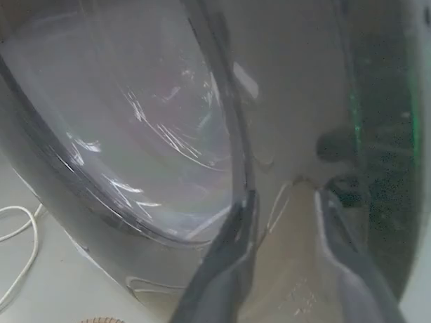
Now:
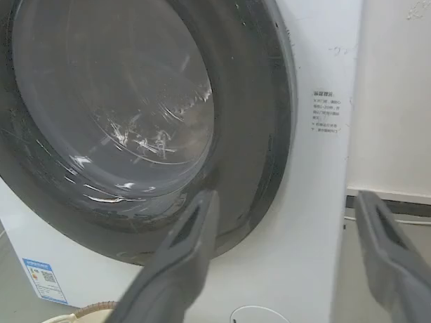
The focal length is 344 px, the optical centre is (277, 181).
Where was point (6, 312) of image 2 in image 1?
[55, 258]
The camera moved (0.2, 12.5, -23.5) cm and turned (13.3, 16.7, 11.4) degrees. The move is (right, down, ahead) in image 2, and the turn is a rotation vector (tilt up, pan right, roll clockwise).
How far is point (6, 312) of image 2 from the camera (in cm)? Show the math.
In image 1: (55, 258)
Lens distortion: too large to triangulate
Depth by eye ≈ 72.0 cm
